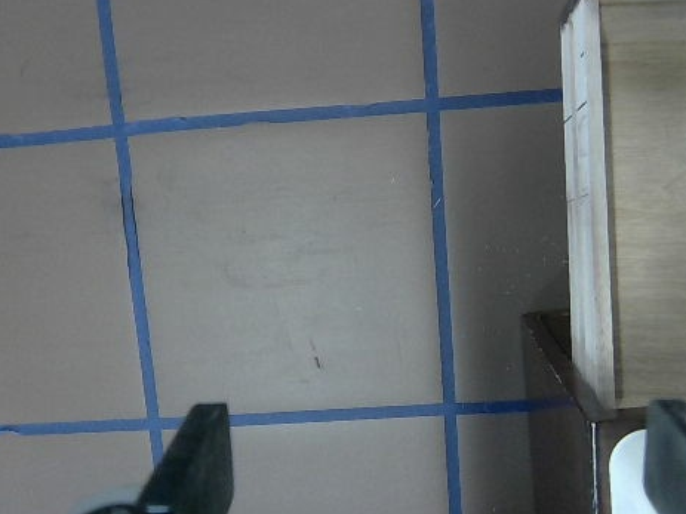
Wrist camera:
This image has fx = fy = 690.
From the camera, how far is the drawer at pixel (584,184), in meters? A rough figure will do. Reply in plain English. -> The depth is 0.36 m.
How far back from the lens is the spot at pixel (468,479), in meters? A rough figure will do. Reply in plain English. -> Estimated at 0.55 m.
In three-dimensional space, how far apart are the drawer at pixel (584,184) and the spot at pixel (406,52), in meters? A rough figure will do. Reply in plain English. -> Estimated: 0.20 m.
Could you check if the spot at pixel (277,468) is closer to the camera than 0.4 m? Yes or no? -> No.
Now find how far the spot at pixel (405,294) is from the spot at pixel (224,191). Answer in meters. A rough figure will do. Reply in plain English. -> They're about 0.16 m apart.
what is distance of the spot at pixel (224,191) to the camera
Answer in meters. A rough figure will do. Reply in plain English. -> 0.53 m or so.
